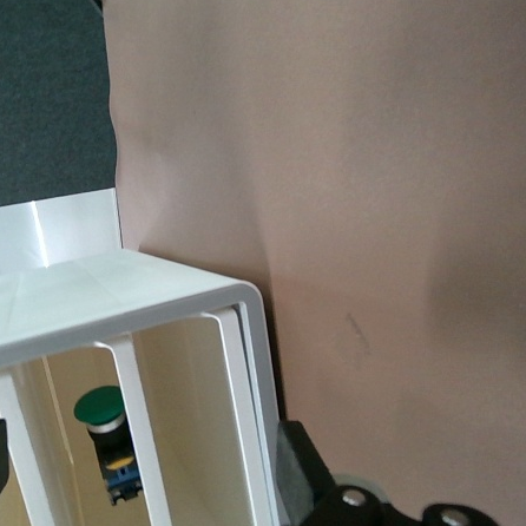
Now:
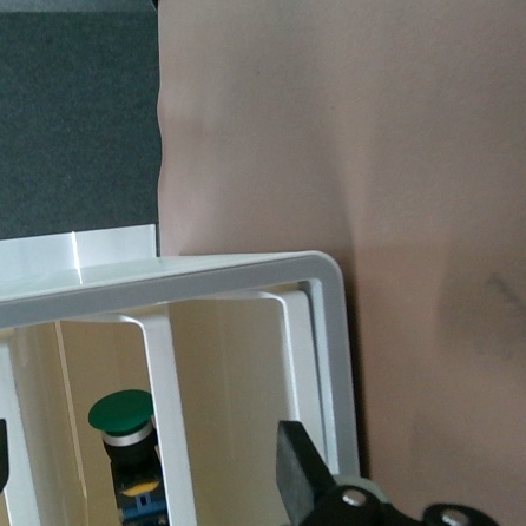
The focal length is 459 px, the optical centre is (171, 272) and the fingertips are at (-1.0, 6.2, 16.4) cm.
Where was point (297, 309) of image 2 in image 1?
[230, 324]
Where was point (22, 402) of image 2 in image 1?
[24, 412]
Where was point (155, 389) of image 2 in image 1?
[125, 394]
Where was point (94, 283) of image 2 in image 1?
[72, 322]
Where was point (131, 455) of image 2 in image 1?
[110, 438]
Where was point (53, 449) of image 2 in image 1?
[46, 436]
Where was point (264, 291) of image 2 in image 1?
[204, 312]
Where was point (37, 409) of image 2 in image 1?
[33, 413]
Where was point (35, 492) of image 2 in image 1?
[40, 473]
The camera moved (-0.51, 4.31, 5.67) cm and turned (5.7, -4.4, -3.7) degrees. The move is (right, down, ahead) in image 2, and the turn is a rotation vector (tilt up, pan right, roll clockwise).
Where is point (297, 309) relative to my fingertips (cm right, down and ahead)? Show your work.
In image 1: (230, 324)
Lens distortion: small
Corrected for the turn = (230, 324) rotated by (-5.7, 4.4, 3.7) degrees = (262, 377)
Shift in y = 377 - 309 = 68 px
Pixels from centre = 377 - 272 = 105 px
Depth = (focal length * move down - pixels from centre * move ahead) / shift = (459 * 4.31 - 105 * 5.67) / 68 = (1978.29 - 595.35) / 68 = 1382.94 / 68 = 20.3 cm
Right of the camera = (x - centre x) * depth / focal length = (297 - 171) * 20.3 / 459 = 5.6 cm
Down from the camera = (y - centre y) * depth / focal length = (309 - 272) * 20.3 / 459 = 1.6 cm
Offset = (right, down, depth) - fingertips = (5.6, 1.6, 20.3) - (-1.0, 6.2, 16.4) = (6.6, -4.6, 3.9) cm
Between the fingers? no
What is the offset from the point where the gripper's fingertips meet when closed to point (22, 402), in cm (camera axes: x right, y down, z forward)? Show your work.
In image 1: (24, 412)
Lens distortion: small
Corrected for the turn = (24, 412) rotated by (-5.7, 4.4, 3.7) degrees = (47, 451)
Shift in y = 451 - 402 = 49 px
Pixels from centre = 451 - 272 = 179 px
Depth = (focal length * move down - pixels from centre * move ahead) / shift = (459 * 4.31 - 179 * 5.67) / 49 = (1978.29 - 1014.93) / 49 = 963.36 / 49 = 19.7 cm
Right of the camera = (x - centre x) * depth / focal length = (22 - 171) * 19.7 / 459 = -6.4 cm
Down from the camera = (y - centre y) * depth / focal length = (402 - 272) * 19.7 / 459 = 5.6 cm
Offset = (right, down, depth) - fingertips = (-6.4, 5.6, 19.7) - (-1.0, 6.2, 16.4) = (-5.4, -0.6, 3.3) cm
Between the fingers? no
